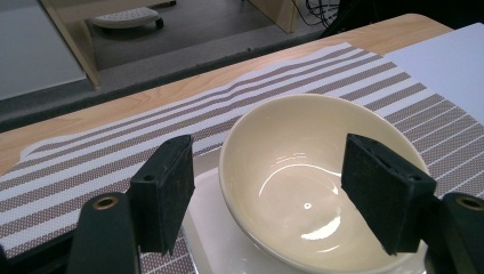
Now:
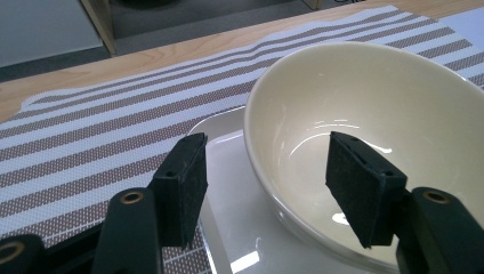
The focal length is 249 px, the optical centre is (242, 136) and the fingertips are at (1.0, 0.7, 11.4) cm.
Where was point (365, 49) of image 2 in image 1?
[321, 98]
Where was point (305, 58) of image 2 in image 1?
[275, 105]
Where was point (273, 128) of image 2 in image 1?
[244, 167]
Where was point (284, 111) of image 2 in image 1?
[253, 150]
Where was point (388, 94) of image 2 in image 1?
[336, 131]
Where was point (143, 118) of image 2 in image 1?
[135, 160]
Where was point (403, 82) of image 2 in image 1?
[346, 123]
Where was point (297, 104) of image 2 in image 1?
[263, 145]
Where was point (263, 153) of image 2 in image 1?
[236, 192]
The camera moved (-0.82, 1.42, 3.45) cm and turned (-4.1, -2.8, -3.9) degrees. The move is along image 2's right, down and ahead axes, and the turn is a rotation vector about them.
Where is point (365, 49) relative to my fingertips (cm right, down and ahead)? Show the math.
Match in image 1: (321, 98)
Lens distortion: small
Corrected for the turn = (321, 98) rotated by (4.1, 2.8, 3.9) degrees = (339, 85)
Shift in y = 85 - 49 = 36 px
Pixels from centre = 85 - 136 = -51 px
Depth = (focal length * move down - pixels from centre * move ahead) / shift = (249 * 1.42 - (-51) * 3.45) / 36 = (353.58 - (-175.95)) / 36 = 529.53 / 36 = 14.7 cm
Right of the camera = (x - centre x) * depth / focal length = (365 - 242) * 14.7 / 249 = 7.3 cm
Down from the camera = (y - centre y) * depth / focal length = (49 - 136) * 14.7 / 249 = -5.1 cm
Offset = (right, down, depth) - fingertips = (7.3, -5.1, 14.7) - (1.0, 0.7, 11.4) = (6.3, -5.8, 3.3) cm
Is that point where the fingertips would close? no
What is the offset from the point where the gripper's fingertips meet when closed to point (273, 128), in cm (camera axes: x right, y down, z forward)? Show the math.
Match in image 1: (244, 167)
Lens distortion: small
Corrected for the turn = (244, 167) rotated by (4.1, 2.8, 3.9) degrees = (255, 150)
Shift in y = 150 - 128 = 22 px
Pixels from centre = 150 - 136 = 14 px
Depth = (focal length * move down - pixels from centre * move ahead) / shift = (249 * 1.42 - 14 * 3.45) / 22 = (353.58 - 48.3) / 22 = 305.28 / 22 = 13.9 cm
Right of the camera = (x - centre x) * depth / focal length = (273 - 242) * 13.9 / 249 = 1.7 cm
Down from the camera = (y - centre y) * depth / focal length = (128 - 136) * 13.9 / 249 = -0.4 cm
Offset = (right, down, depth) - fingertips = (1.7, -0.4, 13.9) - (1.0, 0.7, 11.4) = (0.7, -1.1, 2.5) cm
Is that point where the fingertips would close? no
